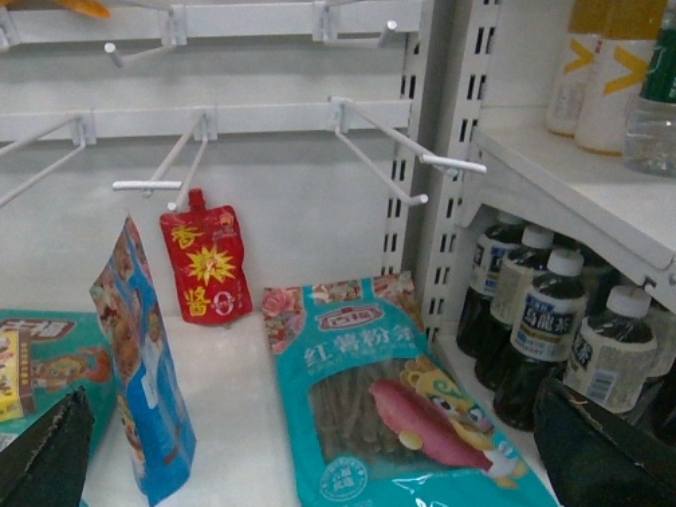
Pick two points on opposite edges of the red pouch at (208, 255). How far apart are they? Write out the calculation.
Physical size ≈ 9.2 cm
Edge pixels: (172, 264), (243, 248)
Apparent size = sqrt((243 - 172)^2 + (264 - 248)^2) = 73 px
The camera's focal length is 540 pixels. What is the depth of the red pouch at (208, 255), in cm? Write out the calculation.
Distance from the camera = focal length * physical size / apparent size = 540 * 9.2 / 73 = 68.1 cm
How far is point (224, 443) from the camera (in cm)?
53.2
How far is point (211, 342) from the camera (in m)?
0.69
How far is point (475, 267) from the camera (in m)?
0.69
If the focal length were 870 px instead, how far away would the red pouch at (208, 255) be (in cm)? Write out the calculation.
Distance from the camera = focal length * physical size / apparent size = 870 * 9.2 / 73 = 109.6 cm
